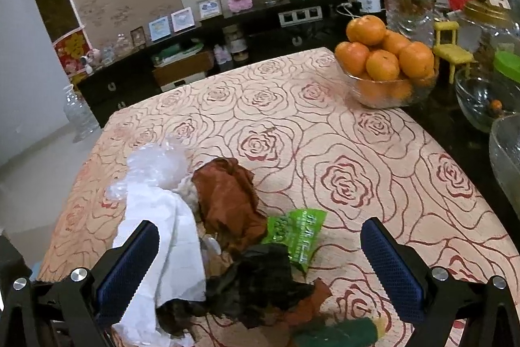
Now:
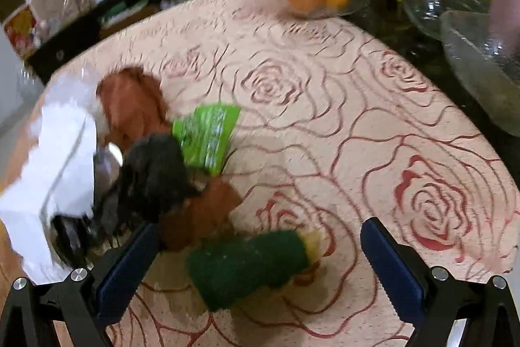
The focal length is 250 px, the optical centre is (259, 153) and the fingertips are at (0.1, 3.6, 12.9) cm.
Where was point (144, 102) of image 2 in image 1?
[242, 198]
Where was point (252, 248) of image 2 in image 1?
[341, 331]
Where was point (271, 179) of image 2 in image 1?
[348, 275]
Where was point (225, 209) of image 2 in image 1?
[320, 302]
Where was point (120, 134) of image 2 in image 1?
[217, 224]
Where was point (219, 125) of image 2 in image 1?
[311, 229]
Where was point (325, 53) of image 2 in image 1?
[391, 153]
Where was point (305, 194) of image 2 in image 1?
[373, 287]
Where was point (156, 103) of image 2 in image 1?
[249, 197]
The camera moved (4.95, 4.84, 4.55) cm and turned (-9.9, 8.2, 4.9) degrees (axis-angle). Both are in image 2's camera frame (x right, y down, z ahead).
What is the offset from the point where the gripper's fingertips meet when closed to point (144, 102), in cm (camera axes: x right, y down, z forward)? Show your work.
In image 1: (242, 198)
Lens distortion: too large to triangulate
Estimated depth ≈ 19.2 cm
Right of the camera ≈ -9.7 cm
Down from the camera ≈ -4.3 cm
Offset = (right, down, depth) - fingertips = (-9.7, -4.3, 19.2) - (0.1, 3.6, 12.9) = (-9.8, -7.9, 6.3) cm
Is that point where the fingertips would close? no
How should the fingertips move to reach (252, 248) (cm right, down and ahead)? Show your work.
In image 1: (341, 331)
Lens distortion: too large to triangulate
Estimated depth ≈ 11.3 cm
Right of the camera ≈ -0.4 cm
Down from the camera ≈ 4.5 cm
Offset = (right, down, depth) - fingertips = (-0.4, 4.5, 11.3) - (0.1, 3.6, 12.9) = (-0.5, 0.9, -1.6) cm
Is that point where the fingertips would close? yes
